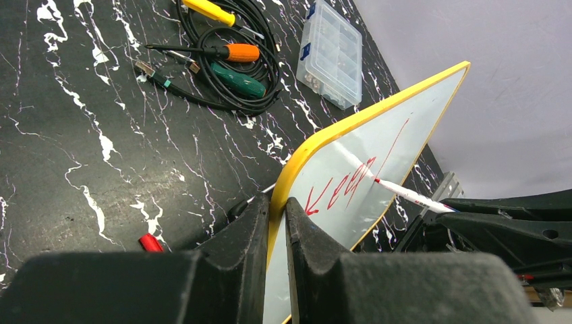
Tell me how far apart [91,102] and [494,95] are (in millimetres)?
801

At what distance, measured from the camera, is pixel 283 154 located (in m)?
0.450

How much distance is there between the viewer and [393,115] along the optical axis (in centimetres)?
21.6

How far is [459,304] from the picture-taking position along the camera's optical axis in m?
0.030

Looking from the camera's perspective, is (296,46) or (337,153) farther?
(296,46)

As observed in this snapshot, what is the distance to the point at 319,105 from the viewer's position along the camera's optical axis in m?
0.543

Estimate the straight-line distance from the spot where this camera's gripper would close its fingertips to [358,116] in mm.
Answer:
67

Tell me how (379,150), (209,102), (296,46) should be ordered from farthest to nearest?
(296,46)
(209,102)
(379,150)

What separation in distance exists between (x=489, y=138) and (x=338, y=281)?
85.1 centimetres

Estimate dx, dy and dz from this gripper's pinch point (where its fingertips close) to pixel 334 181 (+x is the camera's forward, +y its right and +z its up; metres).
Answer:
(0.042, 0.038, 0.007)

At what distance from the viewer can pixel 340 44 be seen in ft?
1.918

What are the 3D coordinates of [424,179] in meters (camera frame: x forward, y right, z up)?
(0.716, 0.355, -0.035)

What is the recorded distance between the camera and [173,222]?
319 mm

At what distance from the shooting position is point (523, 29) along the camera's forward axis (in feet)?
1.993

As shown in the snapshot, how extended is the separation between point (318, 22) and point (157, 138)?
1.279 ft

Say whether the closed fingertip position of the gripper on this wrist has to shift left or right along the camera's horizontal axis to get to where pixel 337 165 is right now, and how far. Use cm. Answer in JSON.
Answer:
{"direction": "right", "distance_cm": 3.7}

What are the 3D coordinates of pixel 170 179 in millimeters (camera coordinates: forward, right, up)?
(331, -126, -17)

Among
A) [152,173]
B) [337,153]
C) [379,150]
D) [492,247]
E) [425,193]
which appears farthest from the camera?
[425,193]

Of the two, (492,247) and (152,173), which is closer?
(492,247)

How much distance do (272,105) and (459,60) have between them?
52.8 cm

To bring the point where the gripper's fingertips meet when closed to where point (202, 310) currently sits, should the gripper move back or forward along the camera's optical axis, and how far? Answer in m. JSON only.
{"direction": "back", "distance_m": 0.108}

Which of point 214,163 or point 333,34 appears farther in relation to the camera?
point 333,34

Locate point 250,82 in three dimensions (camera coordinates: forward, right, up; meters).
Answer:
(0.424, -0.044, 0.121)

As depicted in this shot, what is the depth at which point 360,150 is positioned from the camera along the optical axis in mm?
198

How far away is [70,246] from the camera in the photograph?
0.258m

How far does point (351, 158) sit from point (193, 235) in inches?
8.49

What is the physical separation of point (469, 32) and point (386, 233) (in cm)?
51.2
